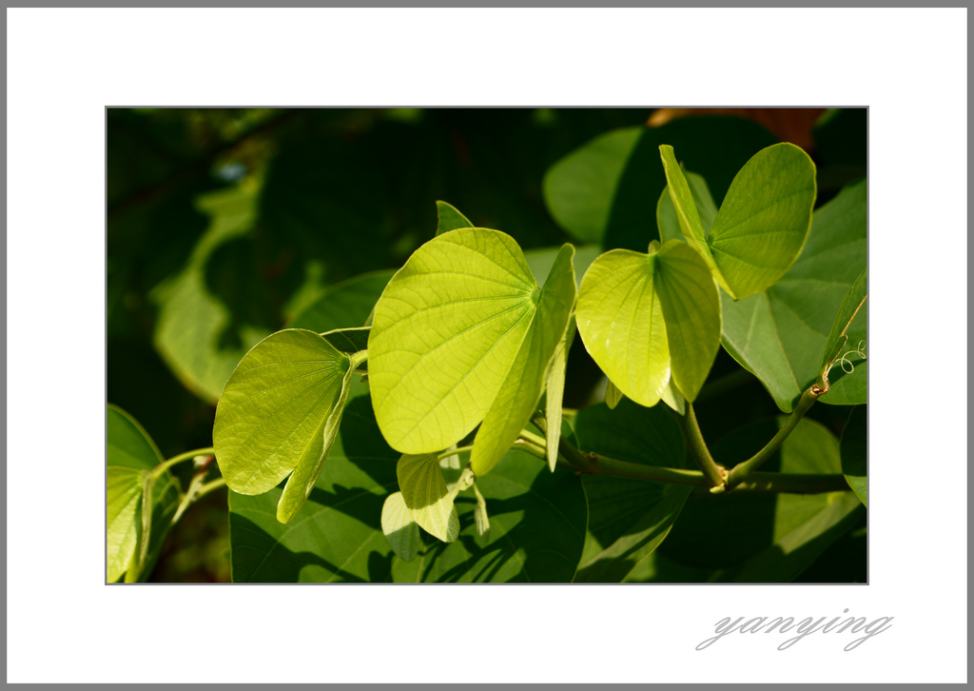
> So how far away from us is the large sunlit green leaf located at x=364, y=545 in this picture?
Around 32.5 centimeters
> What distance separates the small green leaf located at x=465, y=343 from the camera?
Around 24.6 centimeters
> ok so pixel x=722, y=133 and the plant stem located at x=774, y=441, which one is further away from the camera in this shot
Pixel x=722, y=133
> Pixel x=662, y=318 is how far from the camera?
Around 23.4 centimeters
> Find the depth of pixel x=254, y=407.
Around 26.1 centimeters
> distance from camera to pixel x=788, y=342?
Around 36.9 centimeters
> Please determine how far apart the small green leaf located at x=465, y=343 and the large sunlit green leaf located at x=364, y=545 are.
Around 11.6 centimeters
